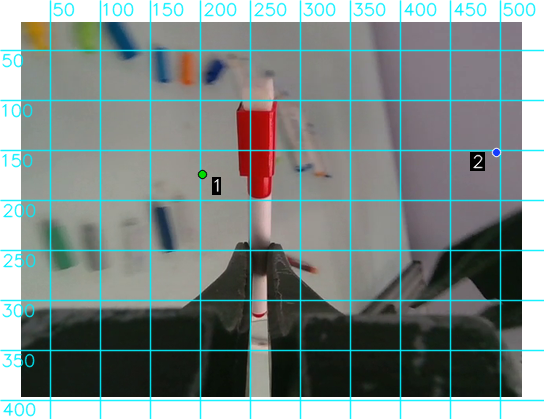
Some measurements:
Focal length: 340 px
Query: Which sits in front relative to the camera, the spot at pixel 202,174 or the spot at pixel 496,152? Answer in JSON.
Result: {"answer": "spot at pixel 202,174"}
